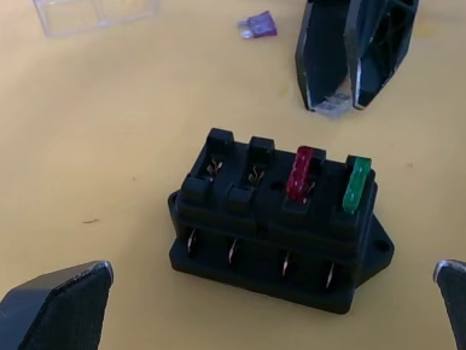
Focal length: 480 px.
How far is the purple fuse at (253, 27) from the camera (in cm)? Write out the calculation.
Real span ~ 1.9 cm
Opposite edges: (240, 31), (274, 22)
Span in pixels = sqrt((274 - 240)**2 + (31 - 22)**2) = 35 px
Distance from the camera = focal length * real span / span in pixels = 480 * 1.9 / 35 = 26.1 cm
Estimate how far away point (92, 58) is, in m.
0.254
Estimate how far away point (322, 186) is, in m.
0.151
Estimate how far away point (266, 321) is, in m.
0.165
